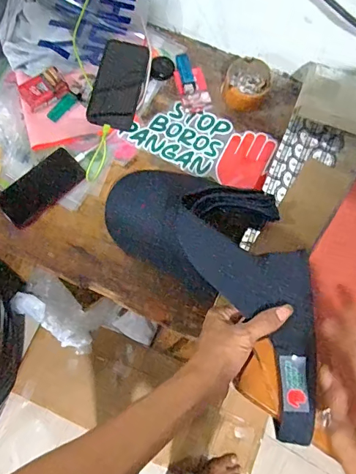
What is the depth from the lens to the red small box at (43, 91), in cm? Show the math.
Edge pixels: (21, 98), (62, 76)
Actual size across the line of sight ≈ 8.5 cm
Size in the image = √((62 - 21)² + (98 - 76)²) = 47 px
Focal length ≈ 410 px
Depth = focal length × actual size / size in the image = 410 × 8.5 / 47 = 74.1 cm
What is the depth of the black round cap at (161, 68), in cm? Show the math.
Edge pixels: (150, 68), (175, 68)
Actual size across the line of sight ≈ 4.6 cm
Size in the image = 175 - 150 = 25 px
Depth = focal length × actual size / size in the image = 410 × 4.6 / 25 = 75.4 cm
